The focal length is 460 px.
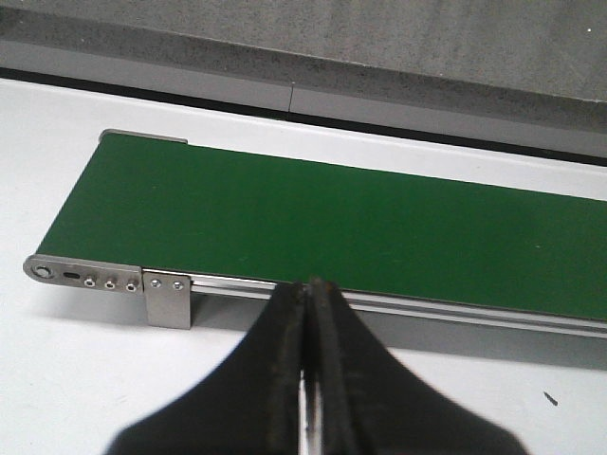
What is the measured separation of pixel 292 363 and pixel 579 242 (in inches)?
16.54

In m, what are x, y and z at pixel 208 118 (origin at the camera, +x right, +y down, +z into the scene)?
(-0.122, -0.111, 0.591)

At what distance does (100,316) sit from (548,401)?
369mm

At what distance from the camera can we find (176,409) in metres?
0.07

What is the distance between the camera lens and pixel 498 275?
14.89 inches

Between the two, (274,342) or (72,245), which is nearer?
(274,342)

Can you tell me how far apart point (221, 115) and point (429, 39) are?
29.8 centimetres

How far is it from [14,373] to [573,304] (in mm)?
420

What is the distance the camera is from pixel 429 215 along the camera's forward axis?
1.372 ft

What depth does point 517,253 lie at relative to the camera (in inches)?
15.70

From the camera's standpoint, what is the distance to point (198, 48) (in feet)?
1.80

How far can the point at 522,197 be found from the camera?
1.492 feet

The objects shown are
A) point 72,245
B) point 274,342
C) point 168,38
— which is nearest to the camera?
point 274,342

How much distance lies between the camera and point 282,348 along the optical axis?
8.5 centimetres

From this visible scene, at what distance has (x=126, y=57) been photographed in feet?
1.84

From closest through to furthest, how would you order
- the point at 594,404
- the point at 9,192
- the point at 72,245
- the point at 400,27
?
the point at 72,245 → the point at 594,404 → the point at 9,192 → the point at 400,27

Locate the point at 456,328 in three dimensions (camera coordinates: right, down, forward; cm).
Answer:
(13.7, 11.0, 42.0)

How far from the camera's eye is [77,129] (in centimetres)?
53.7

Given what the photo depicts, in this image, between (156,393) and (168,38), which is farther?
(168,38)

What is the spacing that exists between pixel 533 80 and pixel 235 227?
17.29 inches

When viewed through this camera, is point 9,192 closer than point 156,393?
No

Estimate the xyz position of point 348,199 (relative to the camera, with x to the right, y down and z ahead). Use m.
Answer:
(0.040, -0.006, 0.419)

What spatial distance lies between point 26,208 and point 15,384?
0.590 ft
